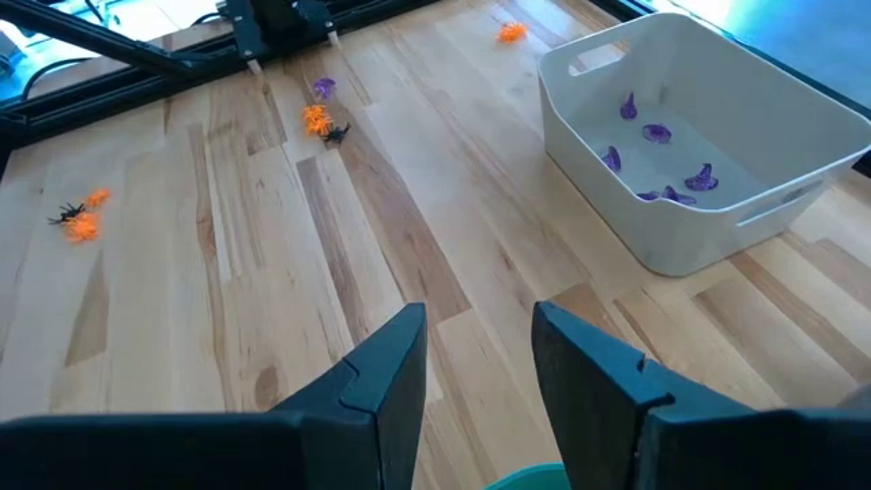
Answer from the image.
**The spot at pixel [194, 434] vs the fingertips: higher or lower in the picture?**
lower

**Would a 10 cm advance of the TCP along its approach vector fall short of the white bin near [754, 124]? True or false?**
true

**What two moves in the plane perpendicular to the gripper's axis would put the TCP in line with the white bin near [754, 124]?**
22.6 cm to the right, 2.4 cm up

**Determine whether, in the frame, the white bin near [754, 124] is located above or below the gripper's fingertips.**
above

